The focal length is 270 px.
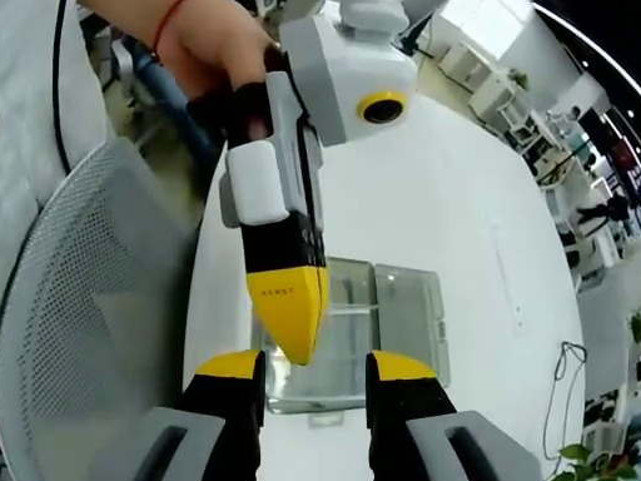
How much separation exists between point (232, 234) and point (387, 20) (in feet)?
0.875

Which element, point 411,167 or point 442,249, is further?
point 411,167

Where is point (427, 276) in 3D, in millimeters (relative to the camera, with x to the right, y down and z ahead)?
(146, 49, 339)

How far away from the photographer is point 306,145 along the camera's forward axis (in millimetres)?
143

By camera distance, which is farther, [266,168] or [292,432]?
[292,432]

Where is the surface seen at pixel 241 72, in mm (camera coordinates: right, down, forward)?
(-37, -78, 101)

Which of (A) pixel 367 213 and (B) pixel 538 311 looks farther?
(B) pixel 538 311

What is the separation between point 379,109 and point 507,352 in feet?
1.629

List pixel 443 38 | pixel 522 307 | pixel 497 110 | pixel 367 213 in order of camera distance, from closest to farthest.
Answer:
1. pixel 367 213
2. pixel 522 307
3. pixel 497 110
4. pixel 443 38

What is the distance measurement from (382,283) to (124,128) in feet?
4.972

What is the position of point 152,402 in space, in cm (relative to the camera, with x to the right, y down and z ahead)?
(-15.9, 15.6, 17.9)

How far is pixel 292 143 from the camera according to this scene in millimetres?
107

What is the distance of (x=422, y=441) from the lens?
45 millimetres

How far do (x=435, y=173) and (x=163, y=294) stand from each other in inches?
20.77

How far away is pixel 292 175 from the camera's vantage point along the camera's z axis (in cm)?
10.2

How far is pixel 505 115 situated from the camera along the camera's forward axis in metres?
2.486

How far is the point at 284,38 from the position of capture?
0.333 ft

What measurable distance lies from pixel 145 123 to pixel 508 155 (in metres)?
1.751

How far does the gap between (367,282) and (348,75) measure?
23.3 centimetres

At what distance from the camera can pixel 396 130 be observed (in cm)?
53.2

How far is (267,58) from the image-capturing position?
0.104m

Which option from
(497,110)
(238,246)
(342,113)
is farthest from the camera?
(497,110)

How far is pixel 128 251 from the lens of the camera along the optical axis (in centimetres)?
18.6
